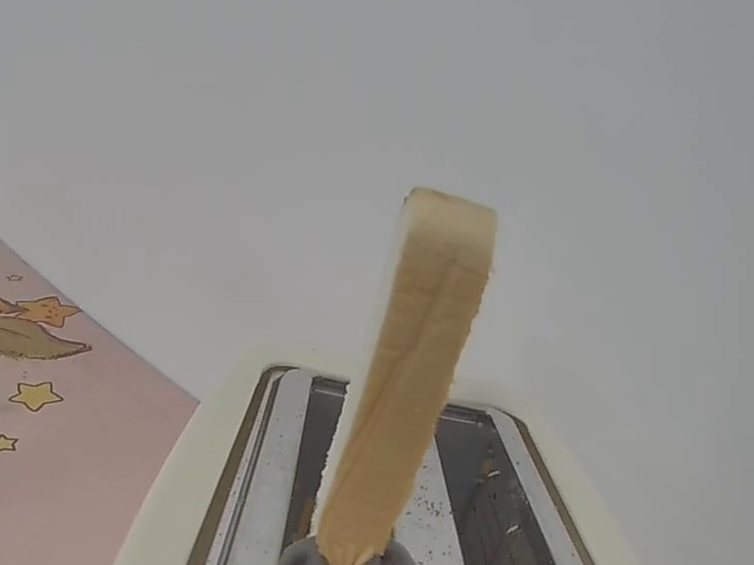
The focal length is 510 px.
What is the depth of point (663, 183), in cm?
21.8
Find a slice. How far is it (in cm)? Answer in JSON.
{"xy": [446, 240], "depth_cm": 6.4}
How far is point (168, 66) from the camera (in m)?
0.413
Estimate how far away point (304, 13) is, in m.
0.327
